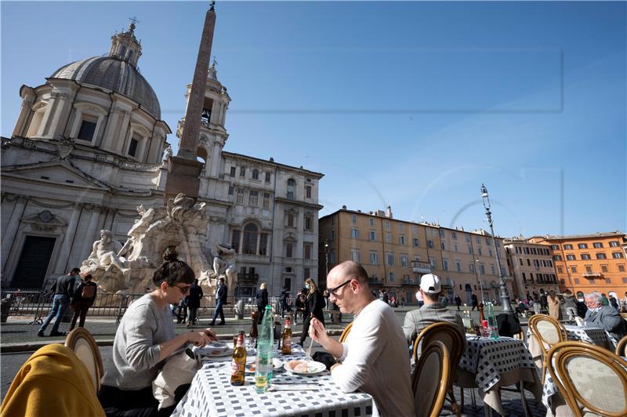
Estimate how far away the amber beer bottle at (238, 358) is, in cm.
171.3
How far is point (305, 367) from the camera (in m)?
1.941
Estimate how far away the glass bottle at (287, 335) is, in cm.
255.5
